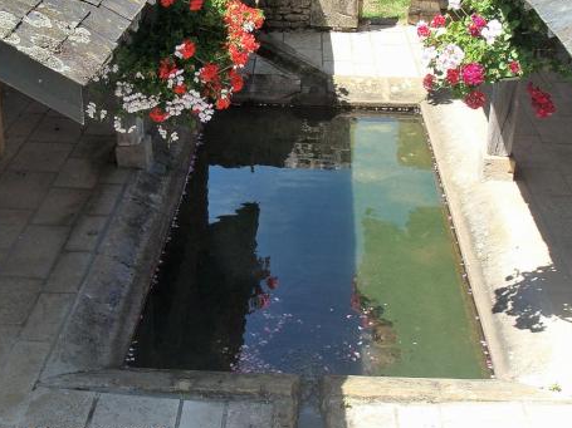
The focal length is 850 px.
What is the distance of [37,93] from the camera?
2.76 m

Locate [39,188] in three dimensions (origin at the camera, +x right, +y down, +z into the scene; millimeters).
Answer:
(-2199, -225, 7548)

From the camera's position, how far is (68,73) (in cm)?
272

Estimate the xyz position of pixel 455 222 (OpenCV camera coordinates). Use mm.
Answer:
(1537, 80, 7825)

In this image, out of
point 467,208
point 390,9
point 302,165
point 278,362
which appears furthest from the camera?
point 390,9

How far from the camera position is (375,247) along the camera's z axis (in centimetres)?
767

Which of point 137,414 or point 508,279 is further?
point 508,279

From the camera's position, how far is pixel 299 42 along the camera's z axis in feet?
38.9

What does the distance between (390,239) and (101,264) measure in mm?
2683

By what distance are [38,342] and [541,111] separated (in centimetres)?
390

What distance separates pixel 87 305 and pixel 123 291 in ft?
1.38

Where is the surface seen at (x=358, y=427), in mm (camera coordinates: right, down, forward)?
(436, 1281, 5141)

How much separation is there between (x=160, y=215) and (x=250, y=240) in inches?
33.4

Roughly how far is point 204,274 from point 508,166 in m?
2.96

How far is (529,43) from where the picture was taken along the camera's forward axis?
5711mm

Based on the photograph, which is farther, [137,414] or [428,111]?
[428,111]

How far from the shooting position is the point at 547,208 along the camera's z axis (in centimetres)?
753

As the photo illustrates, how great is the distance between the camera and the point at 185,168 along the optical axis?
879 cm

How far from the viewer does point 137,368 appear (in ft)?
19.3

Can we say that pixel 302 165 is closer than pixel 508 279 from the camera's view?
No

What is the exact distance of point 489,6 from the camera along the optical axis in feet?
18.9

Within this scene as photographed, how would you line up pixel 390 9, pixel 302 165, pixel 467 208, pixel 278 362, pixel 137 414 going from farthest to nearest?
pixel 390 9 > pixel 302 165 > pixel 467 208 > pixel 278 362 > pixel 137 414

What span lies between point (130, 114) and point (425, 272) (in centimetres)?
337
